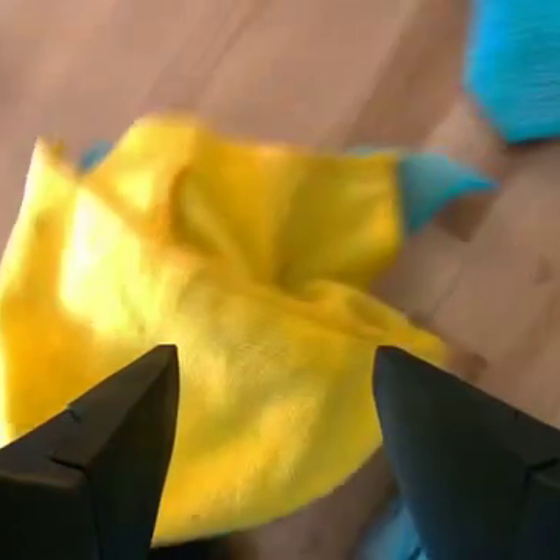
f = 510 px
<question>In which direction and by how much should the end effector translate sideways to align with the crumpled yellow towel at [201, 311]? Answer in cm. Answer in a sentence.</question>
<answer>The side-to-side move that centers the gripper on the crumpled yellow towel is 2.3 centimeters to the left.</answer>
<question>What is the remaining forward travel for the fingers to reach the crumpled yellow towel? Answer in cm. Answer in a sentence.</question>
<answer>Along the tool axis, the crumpled yellow towel sits beyond the tool tip by 6.5 centimeters.</answer>
